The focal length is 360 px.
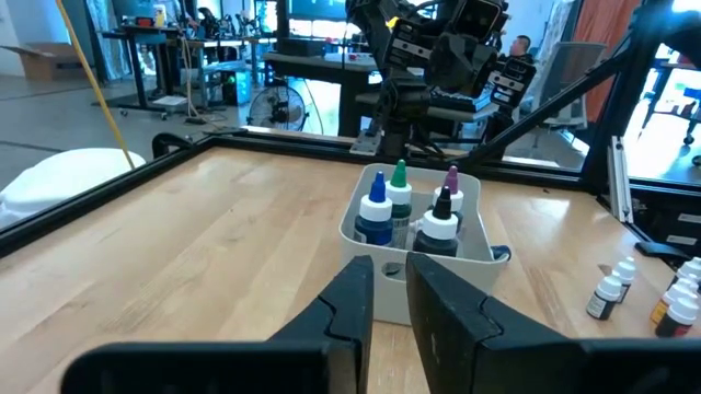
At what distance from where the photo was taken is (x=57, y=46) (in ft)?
15.034

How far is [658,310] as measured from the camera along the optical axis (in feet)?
1.087

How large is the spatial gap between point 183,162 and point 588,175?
716 millimetres

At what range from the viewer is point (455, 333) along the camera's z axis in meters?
0.068

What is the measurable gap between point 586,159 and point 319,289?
0.546 metres

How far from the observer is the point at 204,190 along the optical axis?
1.728 feet

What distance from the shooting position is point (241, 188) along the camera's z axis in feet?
1.787

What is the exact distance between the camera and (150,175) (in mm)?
550

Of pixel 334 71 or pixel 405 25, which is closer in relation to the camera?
pixel 405 25

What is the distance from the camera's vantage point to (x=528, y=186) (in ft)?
2.113

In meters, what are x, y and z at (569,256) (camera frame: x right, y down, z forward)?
(0.265, 0.069, 0.433)

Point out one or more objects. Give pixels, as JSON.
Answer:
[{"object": "tray", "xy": [378, 287]}]

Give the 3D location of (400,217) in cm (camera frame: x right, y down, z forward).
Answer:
(4.4, 1.6, 33.3)

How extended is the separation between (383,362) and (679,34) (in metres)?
0.653

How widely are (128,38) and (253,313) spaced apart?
4145 mm

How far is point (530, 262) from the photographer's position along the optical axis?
41.6cm

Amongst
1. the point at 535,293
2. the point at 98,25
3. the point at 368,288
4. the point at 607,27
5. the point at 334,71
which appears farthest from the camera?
the point at 98,25

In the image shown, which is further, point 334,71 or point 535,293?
point 334,71
